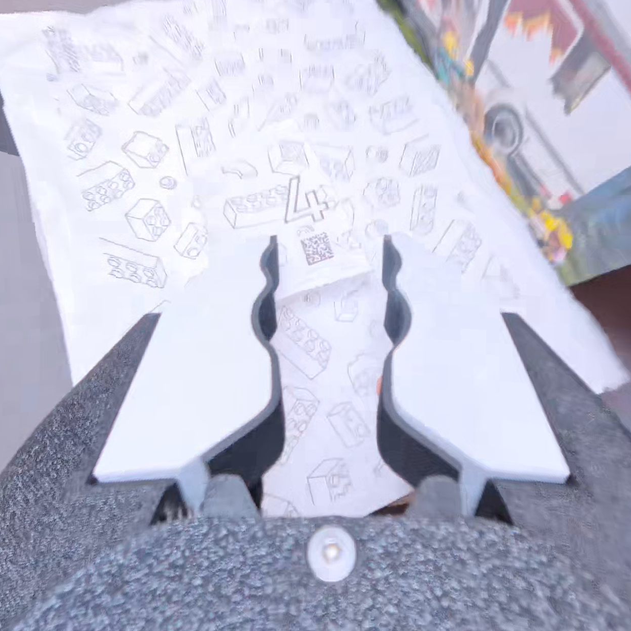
**I'd like to know which is nearer the camera: the printed toy set box seen at (584, 16) or the surface at (462, 19).**
the printed toy set box seen at (584, 16)

**how far away is the surface at (404, 69) from the camera in this shot**
about 17.6 cm

**What's the camera's distance to the surface at (113, 154)?**
about 16.3 cm

**If I'm looking through this camera, how far away is the surface at (31, 321)?**
about 26.3 cm

**Compute the depth of the surface at (480, 53) in camera coordinates.**
about 13.3 cm

